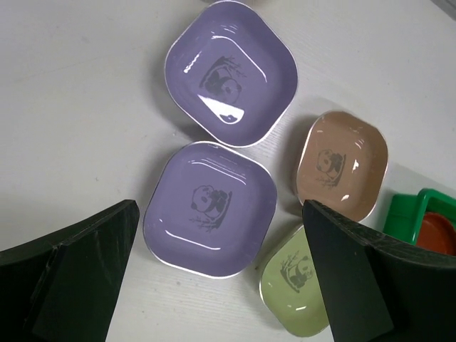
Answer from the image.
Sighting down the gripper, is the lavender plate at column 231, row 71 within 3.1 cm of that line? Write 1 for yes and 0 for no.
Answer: 0
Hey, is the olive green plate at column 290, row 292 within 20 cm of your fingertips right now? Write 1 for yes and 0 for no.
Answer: 0
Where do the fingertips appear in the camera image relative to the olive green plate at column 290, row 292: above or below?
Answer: above
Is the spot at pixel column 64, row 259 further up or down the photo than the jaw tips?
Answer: down
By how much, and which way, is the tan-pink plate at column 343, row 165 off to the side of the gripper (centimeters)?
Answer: 17.4 to the right
